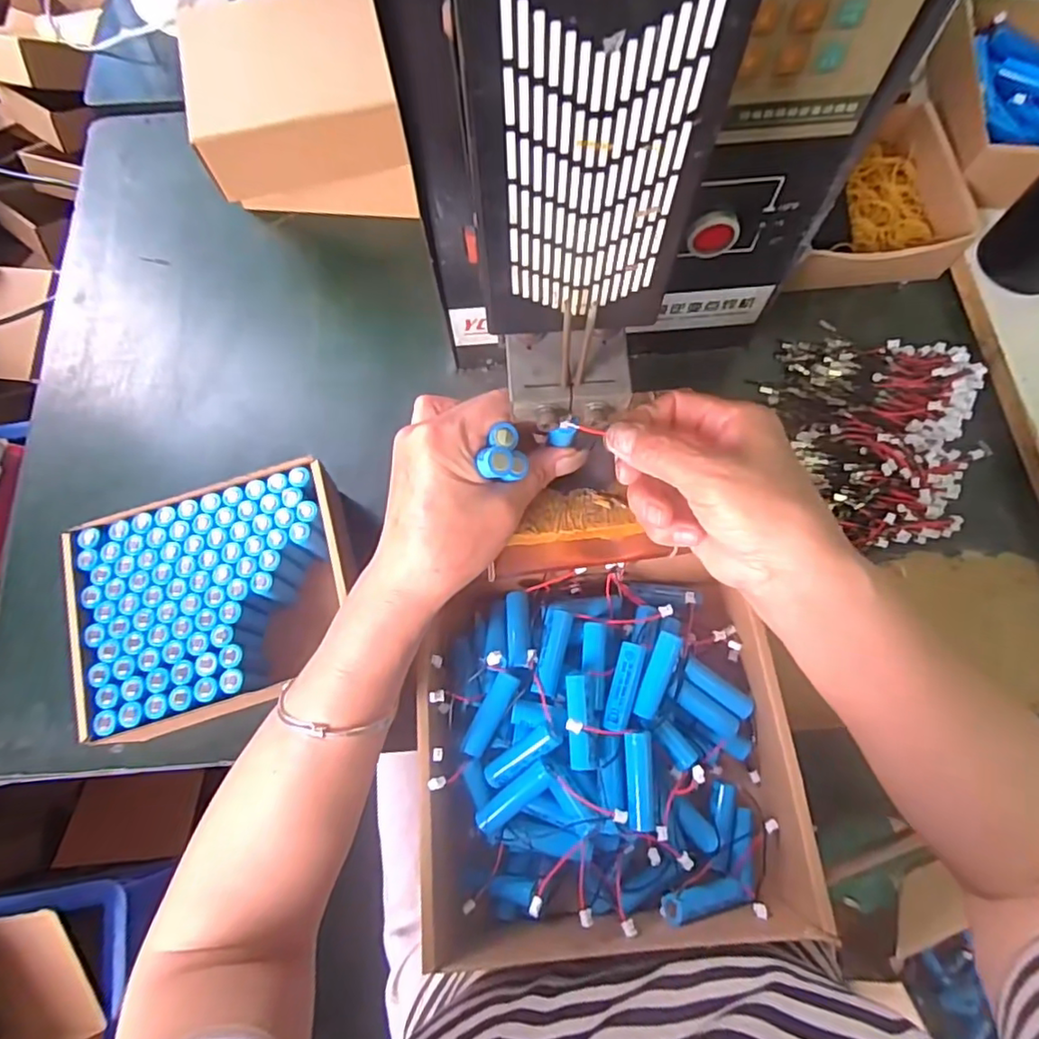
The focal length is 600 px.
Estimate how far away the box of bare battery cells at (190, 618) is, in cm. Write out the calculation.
Edge pixels: (68, 645), (351, 559)
True size ≈ 19.3 cm
Apparent size = √((351 - 68)² + (645 - 559)²) = 296 px
Distance = focal length · true size / apparent size = 600 · 19.3 / 296 = 39.1 cm
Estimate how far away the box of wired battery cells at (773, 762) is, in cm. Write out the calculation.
Edge pixels: (420, 767), (801, 770)
True size ≈ 21.7 cm
Apparent size = √((801 - 420)² + (770 - 767)²) = 381 px
Distance = focal length · true size / apparent size = 600 · 21.7 / 381 = 34.2 cm
